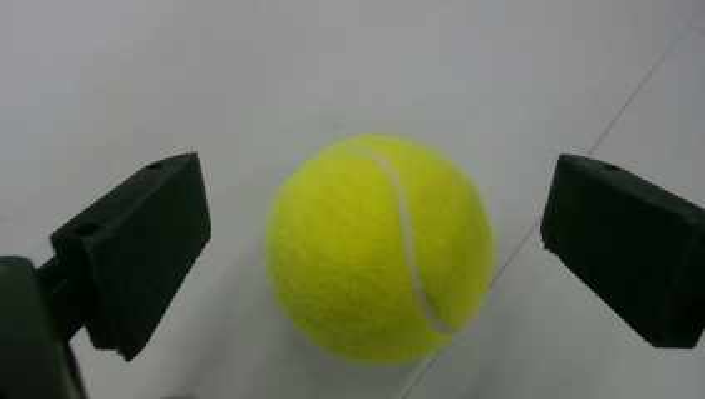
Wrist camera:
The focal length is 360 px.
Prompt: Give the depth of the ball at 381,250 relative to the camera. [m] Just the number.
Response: 0.081

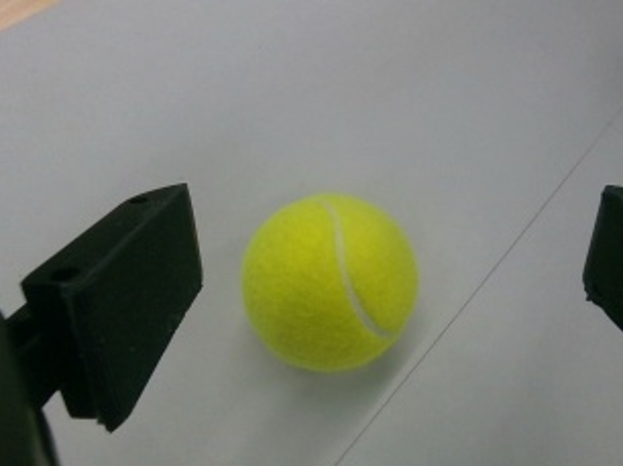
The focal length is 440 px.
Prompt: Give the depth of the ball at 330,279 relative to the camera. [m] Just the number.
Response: 0.142

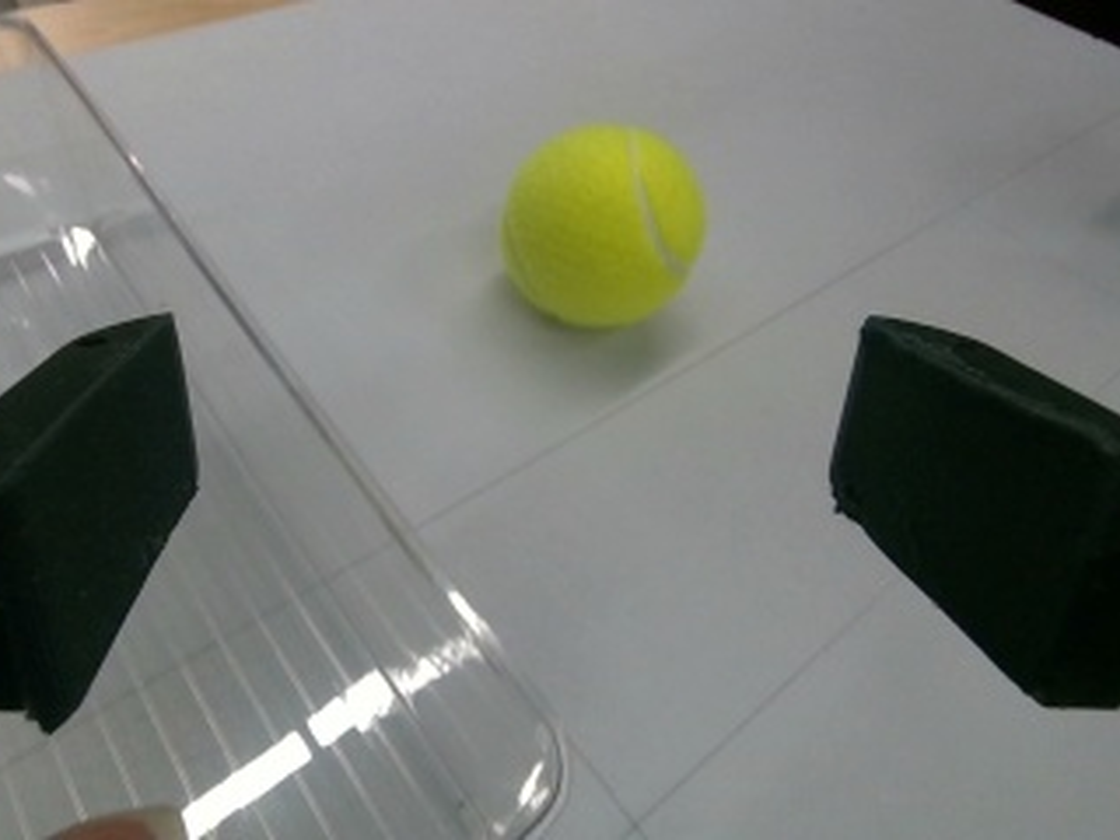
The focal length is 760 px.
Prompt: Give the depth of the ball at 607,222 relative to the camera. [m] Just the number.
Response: 0.228

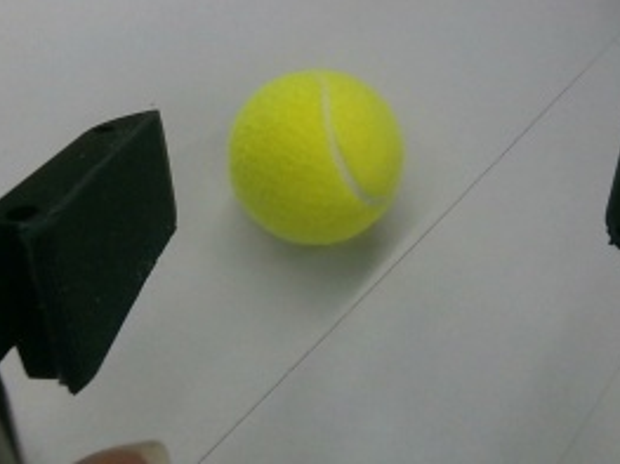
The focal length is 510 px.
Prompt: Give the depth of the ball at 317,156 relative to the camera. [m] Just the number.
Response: 0.170

